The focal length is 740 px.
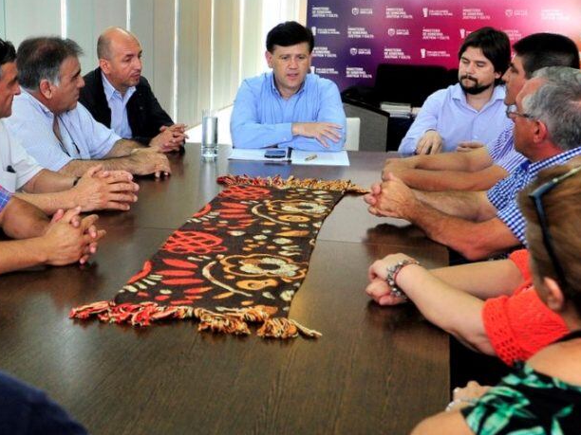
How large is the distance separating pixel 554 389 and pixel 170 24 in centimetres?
682

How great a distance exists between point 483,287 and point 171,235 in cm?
88

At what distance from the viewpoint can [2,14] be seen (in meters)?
4.00

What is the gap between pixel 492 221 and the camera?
220cm

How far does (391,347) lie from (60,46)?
234 centimetres

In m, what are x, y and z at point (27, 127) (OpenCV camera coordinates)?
(-1.09, -0.37, 3.06)

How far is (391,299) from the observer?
5.43ft

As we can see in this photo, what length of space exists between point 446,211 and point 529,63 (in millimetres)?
1084

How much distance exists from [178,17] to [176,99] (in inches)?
32.1

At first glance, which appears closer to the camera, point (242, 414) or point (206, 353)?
point (242, 414)

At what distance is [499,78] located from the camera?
13.8 feet

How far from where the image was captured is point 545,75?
94.6 inches

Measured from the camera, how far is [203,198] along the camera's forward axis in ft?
8.63

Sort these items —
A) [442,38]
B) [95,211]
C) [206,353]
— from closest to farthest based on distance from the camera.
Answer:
[206,353] → [95,211] → [442,38]

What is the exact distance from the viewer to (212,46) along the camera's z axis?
9.16 meters

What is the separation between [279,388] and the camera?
125 cm

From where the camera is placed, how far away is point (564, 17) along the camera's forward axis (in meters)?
9.08

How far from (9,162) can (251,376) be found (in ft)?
5.73

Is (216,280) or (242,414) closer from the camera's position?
(242,414)

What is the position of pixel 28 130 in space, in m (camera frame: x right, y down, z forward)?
(-1.08, -0.36, 3.05)

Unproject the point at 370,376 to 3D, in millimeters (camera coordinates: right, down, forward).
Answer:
(142, 282, 1309)

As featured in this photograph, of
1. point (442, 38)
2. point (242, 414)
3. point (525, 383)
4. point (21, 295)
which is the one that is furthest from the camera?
point (442, 38)

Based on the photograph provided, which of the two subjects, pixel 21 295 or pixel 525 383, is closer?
pixel 525 383
